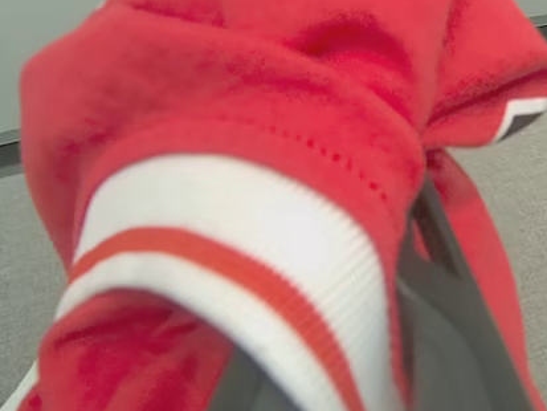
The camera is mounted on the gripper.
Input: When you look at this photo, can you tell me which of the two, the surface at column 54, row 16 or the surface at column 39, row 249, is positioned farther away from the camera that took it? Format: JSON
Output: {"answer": "surface at column 54, row 16"}
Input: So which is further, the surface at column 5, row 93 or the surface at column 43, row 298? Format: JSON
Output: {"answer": "surface at column 5, row 93"}
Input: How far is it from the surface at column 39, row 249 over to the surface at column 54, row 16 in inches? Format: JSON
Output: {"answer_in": 15.4}
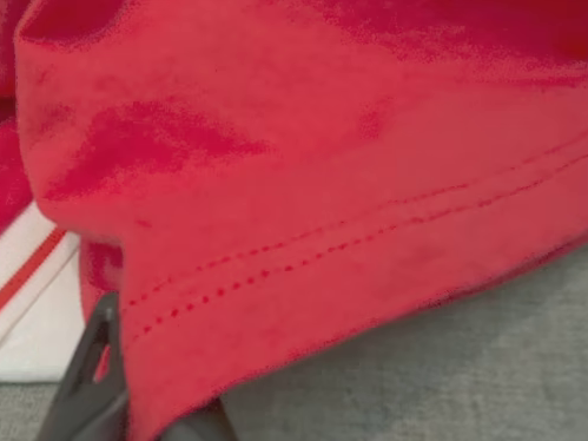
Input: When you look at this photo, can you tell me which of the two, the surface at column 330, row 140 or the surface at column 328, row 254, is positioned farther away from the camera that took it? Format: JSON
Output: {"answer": "surface at column 330, row 140"}
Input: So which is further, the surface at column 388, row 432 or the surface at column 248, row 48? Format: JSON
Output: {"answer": "surface at column 248, row 48"}
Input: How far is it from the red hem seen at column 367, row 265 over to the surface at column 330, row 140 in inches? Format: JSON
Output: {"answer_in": 1.4}
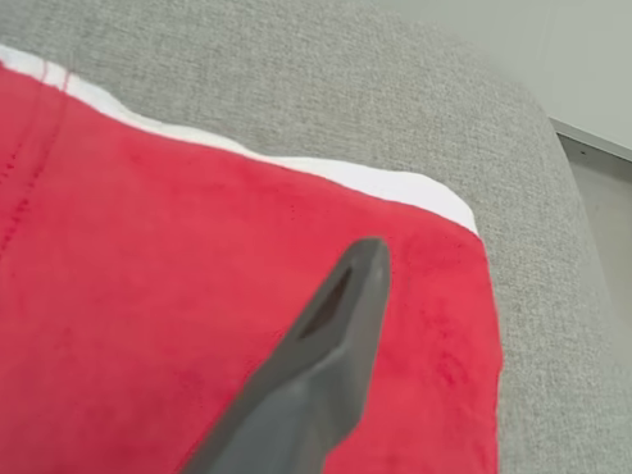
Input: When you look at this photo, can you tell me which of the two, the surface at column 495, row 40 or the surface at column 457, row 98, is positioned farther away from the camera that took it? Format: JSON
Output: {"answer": "surface at column 495, row 40"}
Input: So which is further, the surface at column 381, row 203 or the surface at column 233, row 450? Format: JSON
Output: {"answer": "surface at column 381, row 203"}
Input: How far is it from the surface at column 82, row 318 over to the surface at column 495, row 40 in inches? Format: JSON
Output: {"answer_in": 26.0}
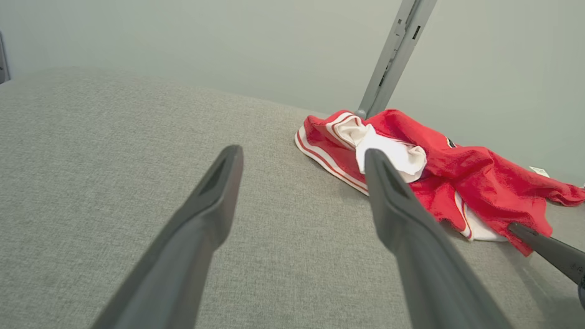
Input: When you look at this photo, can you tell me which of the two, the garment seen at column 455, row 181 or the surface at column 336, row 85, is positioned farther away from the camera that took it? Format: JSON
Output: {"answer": "surface at column 336, row 85"}
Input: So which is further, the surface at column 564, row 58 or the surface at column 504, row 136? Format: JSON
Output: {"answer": "surface at column 504, row 136"}
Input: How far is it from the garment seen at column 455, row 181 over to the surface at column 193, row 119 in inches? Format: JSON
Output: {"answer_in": 12.4}
